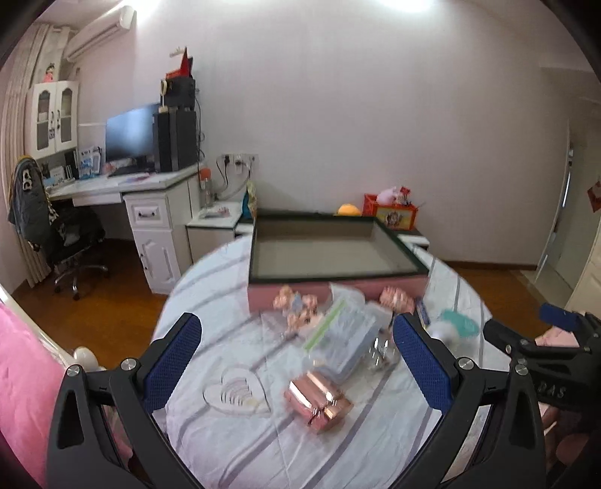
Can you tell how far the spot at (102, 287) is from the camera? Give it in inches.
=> Roughly 49.5 in from the viewpoint.
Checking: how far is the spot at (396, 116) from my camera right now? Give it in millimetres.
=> It's 1262 mm away.
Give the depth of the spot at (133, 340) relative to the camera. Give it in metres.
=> 0.959 m, roughly.
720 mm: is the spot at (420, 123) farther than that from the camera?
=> Yes.
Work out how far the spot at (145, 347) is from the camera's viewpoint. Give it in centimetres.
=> The depth is 94.4 cm.
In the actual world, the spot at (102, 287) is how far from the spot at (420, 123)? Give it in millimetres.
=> I get 2570 mm.
